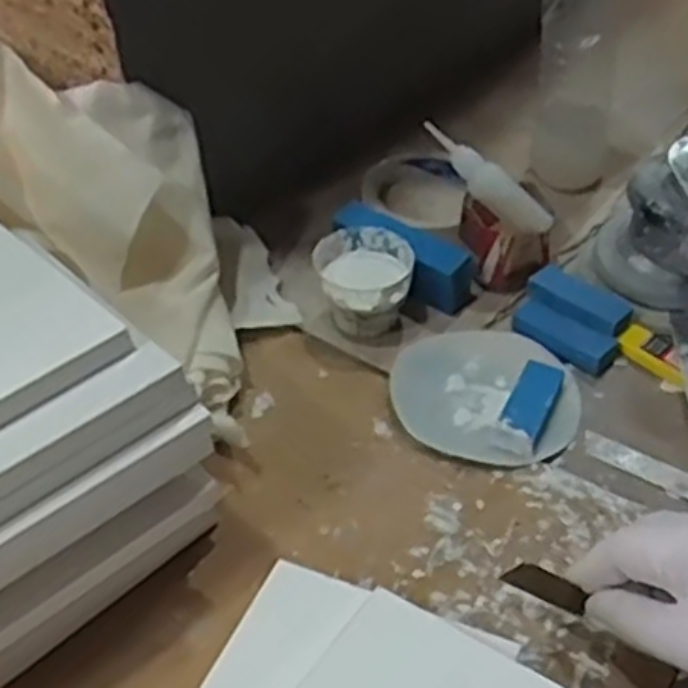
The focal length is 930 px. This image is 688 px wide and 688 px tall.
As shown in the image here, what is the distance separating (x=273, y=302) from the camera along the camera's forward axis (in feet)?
2.072

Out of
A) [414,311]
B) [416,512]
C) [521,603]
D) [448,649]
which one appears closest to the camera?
[448,649]

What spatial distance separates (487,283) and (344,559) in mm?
241

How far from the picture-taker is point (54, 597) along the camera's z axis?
44.5 centimetres

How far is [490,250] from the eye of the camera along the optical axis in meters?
0.631

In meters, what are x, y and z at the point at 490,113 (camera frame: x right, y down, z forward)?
(0.116, -0.175, 0.742)

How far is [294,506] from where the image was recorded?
0.515 metres

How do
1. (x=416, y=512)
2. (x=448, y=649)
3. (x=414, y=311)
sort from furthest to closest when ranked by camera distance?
(x=414, y=311)
(x=416, y=512)
(x=448, y=649)

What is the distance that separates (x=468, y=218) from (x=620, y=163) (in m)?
0.204

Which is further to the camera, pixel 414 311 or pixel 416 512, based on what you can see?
pixel 414 311

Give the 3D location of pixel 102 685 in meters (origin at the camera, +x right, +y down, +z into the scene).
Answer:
(-0.113, 0.162, 0.443)

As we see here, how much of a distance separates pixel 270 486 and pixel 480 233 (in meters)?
0.226

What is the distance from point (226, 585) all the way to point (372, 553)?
7.6 cm

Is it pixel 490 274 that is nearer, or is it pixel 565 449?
pixel 565 449

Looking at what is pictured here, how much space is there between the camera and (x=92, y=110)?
59.6 centimetres

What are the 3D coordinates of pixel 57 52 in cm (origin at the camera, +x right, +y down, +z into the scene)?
(-16.2, -16.5, 61.1)

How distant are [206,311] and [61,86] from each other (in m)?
0.166

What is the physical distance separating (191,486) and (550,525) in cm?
19.1

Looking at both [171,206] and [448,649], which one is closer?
[448,649]

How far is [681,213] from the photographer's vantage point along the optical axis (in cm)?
57.8

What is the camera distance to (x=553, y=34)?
2.192 ft

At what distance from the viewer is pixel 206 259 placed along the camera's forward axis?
0.606 metres

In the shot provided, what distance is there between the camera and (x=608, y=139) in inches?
29.28
